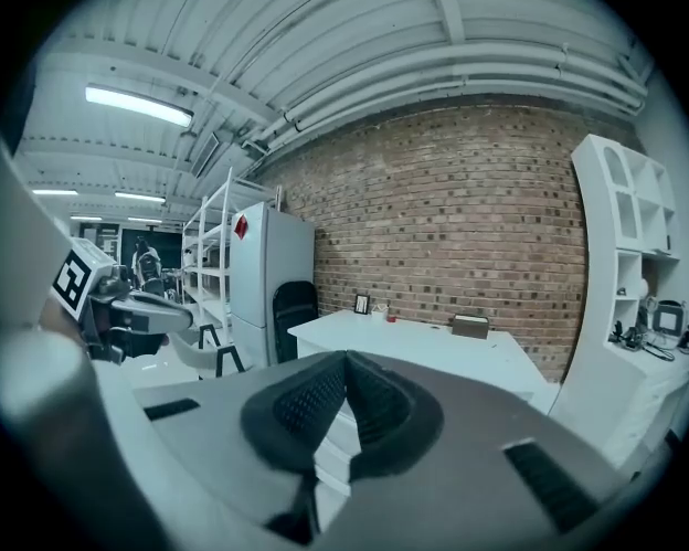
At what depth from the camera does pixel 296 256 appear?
1.25 meters

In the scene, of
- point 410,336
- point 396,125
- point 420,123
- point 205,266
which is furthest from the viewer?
point 205,266

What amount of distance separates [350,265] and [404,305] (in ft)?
1.69

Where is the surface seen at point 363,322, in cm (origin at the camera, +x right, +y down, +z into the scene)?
(12.6, 31.1, 106.4)

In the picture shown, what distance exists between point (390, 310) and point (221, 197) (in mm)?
1980

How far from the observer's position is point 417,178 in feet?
3.28

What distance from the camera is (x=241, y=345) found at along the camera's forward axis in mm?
1186

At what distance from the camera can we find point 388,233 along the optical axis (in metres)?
1.15

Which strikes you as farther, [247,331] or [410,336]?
[247,331]

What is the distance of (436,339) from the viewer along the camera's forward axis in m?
0.78

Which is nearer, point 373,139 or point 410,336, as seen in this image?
point 410,336

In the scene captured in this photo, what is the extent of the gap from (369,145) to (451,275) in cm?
120.6

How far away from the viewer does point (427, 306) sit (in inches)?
40.43

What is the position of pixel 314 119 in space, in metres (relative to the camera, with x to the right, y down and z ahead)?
(-0.278, -1.408, 1.157)

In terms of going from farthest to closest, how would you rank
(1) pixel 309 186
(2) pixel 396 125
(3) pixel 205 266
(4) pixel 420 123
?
(3) pixel 205 266 > (1) pixel 309 186 > (2) pixel 396 125 > (4) pixel 420 123

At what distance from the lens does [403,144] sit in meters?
1.02

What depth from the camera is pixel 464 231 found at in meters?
0.88

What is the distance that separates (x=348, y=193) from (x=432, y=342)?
4.030 feet

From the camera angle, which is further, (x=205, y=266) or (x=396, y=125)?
(x=205, y=266)

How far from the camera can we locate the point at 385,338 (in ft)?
2.71

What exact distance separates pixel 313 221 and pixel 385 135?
986mm

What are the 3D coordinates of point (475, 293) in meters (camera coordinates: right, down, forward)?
(0.803, 0.113, 0.866)

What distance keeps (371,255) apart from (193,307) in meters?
3.71
